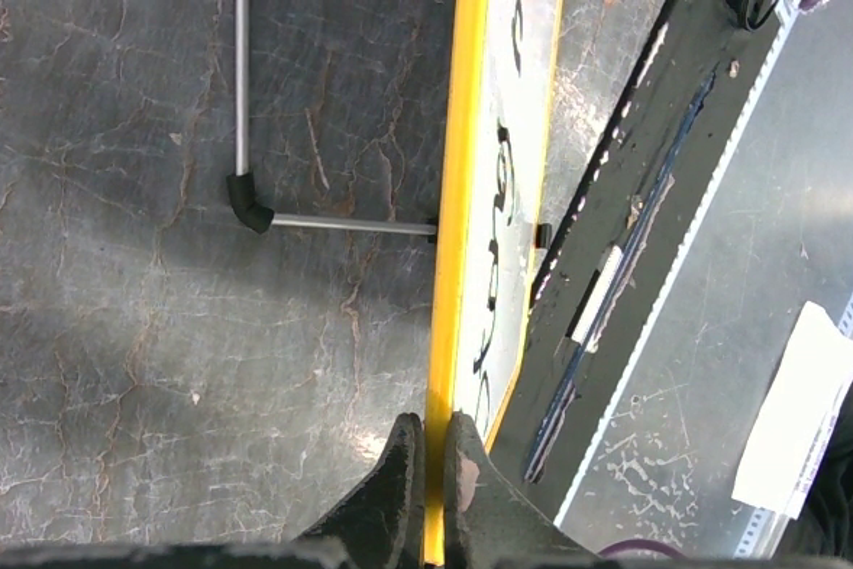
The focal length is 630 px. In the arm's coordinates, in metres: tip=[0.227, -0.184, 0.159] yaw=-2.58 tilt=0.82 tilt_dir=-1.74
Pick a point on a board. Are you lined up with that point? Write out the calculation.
Board: pixel (467, 268)
Where the gripper would land if it went straight down: (229, 307)
Error right in the image ≈ 0.002 m
Error up in the image ≈ 0.039 m
Image right, in the arm's axes = (cos(yaw), sin(yaw)) = (cos(-2.58), sin(-2.58)) = (-0.846, -0.533)
Image up, in the arm's axes = (-sin(yaw), cos(yaw)) = (0.533, -0.846)
Move = error right × image right + error up × image up = 0.002 × (-0.846, -0.533) + 0.039 × (0.533, -0.846) = (0.019, -0.034) m
New position = tip + move = (0.227, -0.184) + (0.019, -0.034) = (0.246, -0.218) m
Distance to move = √(0.019² + (-0.034)²) = 0.039 m
Lined up (within 0.02 m)? 0.039 ≥ 0.02, so no
